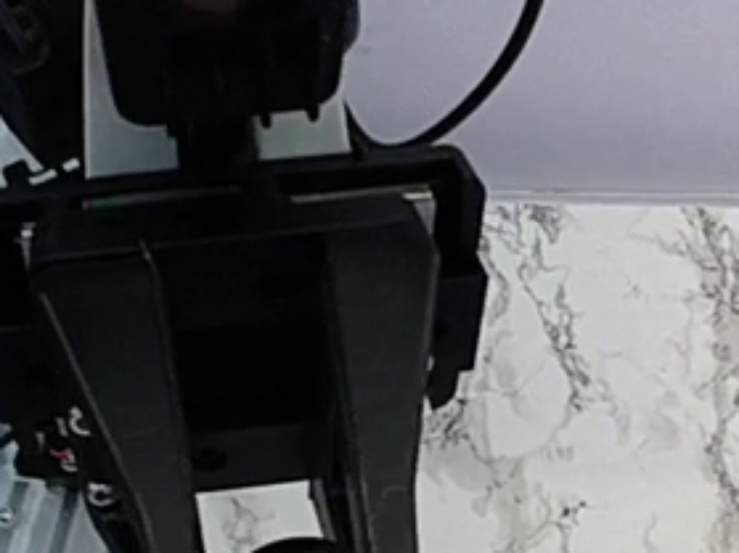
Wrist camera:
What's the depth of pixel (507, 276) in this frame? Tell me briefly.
Looks like 58.8 centimeters.

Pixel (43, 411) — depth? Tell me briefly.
Roughly 18.0 centimeters from the viewpoint.

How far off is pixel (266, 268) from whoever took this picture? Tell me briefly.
About 15.9 centimeters from the camera.

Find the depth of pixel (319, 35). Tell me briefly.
12.5 centimeters.

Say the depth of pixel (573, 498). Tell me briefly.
46.6 centimeters, roughly.

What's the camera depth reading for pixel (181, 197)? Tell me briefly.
Roughly 16.5 centimeters from the viewpoint.

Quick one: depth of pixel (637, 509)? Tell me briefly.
The depth is 46.0 centimeters.

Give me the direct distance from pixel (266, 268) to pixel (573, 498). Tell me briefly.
About 35.2 centimeters apart.

